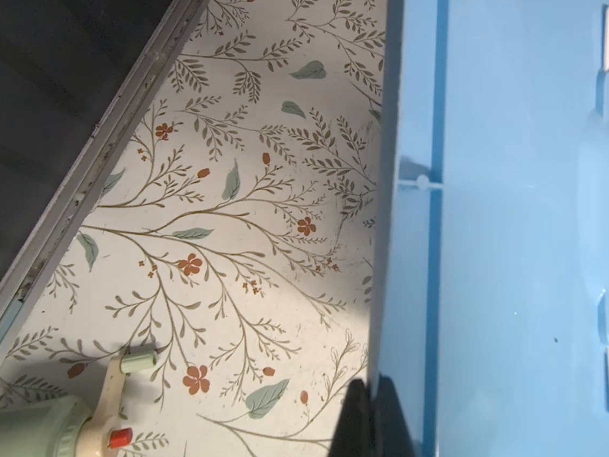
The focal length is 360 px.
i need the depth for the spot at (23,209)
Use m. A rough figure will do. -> Approximately 0.33 meters
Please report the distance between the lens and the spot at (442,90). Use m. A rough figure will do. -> Approximately 0.11 meters
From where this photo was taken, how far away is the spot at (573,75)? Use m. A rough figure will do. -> Approximately 0.13 meters
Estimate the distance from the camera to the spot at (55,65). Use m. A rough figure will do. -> Approximately 0.30 meters
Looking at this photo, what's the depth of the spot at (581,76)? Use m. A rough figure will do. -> Approximately 0.13 meters
